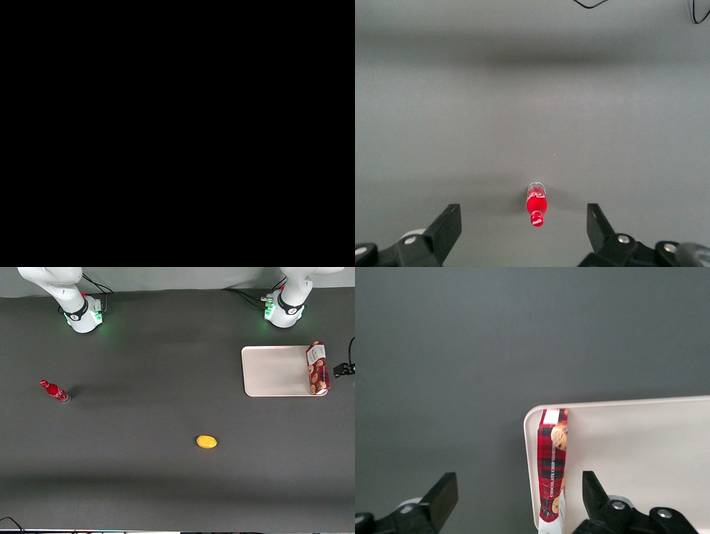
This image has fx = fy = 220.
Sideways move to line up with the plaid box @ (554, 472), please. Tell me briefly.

0.041 m right, roughly.

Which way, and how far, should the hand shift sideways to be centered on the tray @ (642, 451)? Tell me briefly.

Roughly 0.209 m right.

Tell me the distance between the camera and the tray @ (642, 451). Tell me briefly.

Roughly 0.384 m from the viewpoint.

